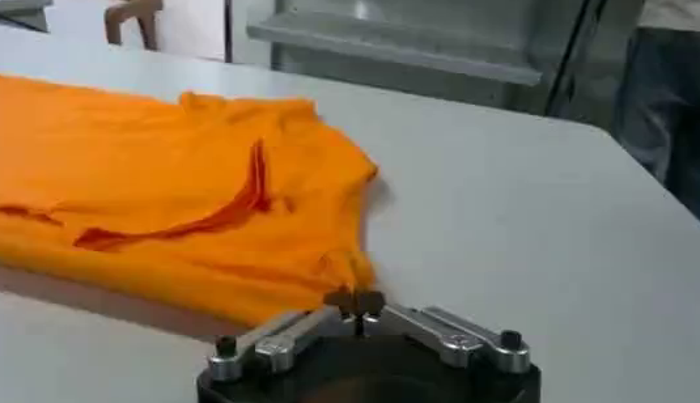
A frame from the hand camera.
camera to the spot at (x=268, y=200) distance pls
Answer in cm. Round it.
34 cm
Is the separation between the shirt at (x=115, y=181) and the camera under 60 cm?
yes
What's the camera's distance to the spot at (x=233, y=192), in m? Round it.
0.34 m
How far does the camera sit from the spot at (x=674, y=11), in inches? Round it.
40 in
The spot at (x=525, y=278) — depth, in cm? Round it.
30 cm
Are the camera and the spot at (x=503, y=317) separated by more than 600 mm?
no
